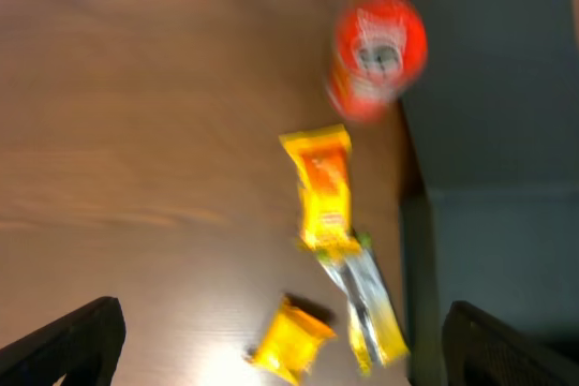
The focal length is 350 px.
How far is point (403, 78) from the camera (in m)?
0.28
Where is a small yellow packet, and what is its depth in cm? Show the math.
Pixel: (297, 333)
Edges: (268, 330), (314, 357)
Apparent span = √((314 - 268)² + (357 - 330)²) = 53 px
Physical span ≈ 5.0 cm
Distance = focal length × physical span / apparent span = 350 × 5.0 / 53 = 33.0 cm
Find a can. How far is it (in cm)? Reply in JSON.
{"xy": [381, 43], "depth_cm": 27.2}
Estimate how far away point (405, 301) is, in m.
0.35
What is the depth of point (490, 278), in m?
0.35
